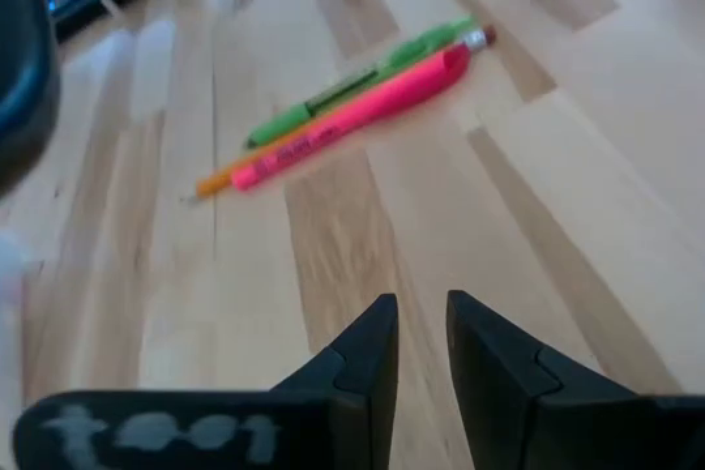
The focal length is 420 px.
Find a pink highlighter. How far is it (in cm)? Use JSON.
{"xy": [434, 73], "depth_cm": 19.9}
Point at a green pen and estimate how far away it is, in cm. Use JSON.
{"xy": [419, 47], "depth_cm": 21.6}
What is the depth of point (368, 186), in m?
0.193
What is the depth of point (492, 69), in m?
0.199
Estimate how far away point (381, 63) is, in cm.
22.2
